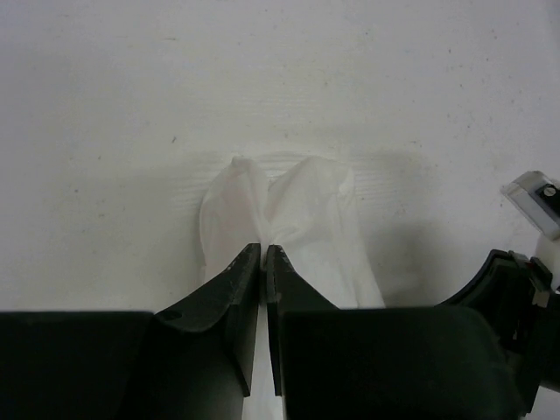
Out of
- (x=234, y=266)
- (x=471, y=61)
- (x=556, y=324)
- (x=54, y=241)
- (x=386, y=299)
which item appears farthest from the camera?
(x=471, y=61)

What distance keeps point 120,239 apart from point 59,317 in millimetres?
227

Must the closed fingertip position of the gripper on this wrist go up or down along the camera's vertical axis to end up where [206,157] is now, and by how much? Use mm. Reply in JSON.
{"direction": "up", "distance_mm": 62}

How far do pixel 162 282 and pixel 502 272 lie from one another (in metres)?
0.228

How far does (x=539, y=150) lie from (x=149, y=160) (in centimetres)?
41.3

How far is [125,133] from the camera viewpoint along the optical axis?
25.5 centimetres

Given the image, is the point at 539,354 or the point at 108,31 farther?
the point at 108,31

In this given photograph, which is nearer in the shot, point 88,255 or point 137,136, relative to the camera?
point 88,255

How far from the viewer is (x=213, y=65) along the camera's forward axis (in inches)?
11.18

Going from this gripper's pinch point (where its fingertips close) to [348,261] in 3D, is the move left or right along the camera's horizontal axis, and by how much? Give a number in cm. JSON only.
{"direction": "right", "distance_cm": 6.8}

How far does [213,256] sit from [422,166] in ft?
0.712

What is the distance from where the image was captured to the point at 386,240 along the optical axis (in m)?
0.304

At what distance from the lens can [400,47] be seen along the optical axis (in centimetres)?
34.4

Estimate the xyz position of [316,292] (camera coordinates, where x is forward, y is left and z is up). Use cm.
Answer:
(9.1, -1.1, -2.1)

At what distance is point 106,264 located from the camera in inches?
9.37

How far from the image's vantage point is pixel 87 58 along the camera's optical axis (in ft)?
0.840

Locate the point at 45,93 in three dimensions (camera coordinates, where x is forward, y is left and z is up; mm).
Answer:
(244, 165, 88)

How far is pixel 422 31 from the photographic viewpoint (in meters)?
0.356

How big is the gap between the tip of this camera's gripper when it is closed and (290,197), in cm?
12.2

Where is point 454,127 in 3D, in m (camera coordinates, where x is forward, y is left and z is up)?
(0.348, -0.186, 0.090)

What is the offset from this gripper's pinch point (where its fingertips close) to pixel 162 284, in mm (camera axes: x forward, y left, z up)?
(97, 76, -34)

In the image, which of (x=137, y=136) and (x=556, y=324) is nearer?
(x=556, y=324)

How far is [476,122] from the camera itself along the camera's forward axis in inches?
14.09

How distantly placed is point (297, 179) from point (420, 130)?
14.8 cm

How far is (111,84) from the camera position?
0.846 feet

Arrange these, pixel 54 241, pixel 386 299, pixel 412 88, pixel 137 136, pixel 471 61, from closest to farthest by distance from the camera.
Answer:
pixel 54 241
pixel 137 136
pixel 386 299
pixel 412 88
pixel 471 61

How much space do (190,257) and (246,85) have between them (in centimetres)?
15.1
